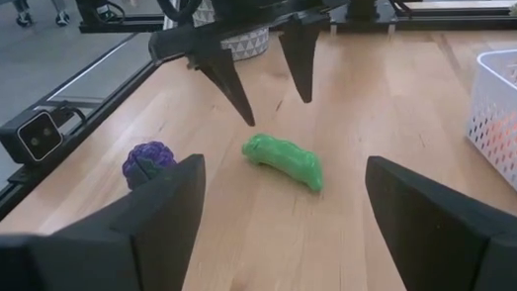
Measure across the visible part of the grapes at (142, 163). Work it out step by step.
Actual span: about 4.6 cm
Edge pixels: (123, 174), (169, 148)
Span in pixels = sqrt((169 - 123)^2 + (174 - 148)^2) = 53 px
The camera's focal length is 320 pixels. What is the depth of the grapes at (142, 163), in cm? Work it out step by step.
Distance = focal length * actual span / span in pixels = 320 * 4.6 / 53 = 27.8 cm
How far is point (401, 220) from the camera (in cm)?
8.8
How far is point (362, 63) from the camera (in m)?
0.508
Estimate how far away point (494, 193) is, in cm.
28.0
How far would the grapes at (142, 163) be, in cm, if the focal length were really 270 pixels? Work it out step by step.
Distance = focal length * actual span / span in pixels = 270 * 4.6 / 53 = 23.4 cm
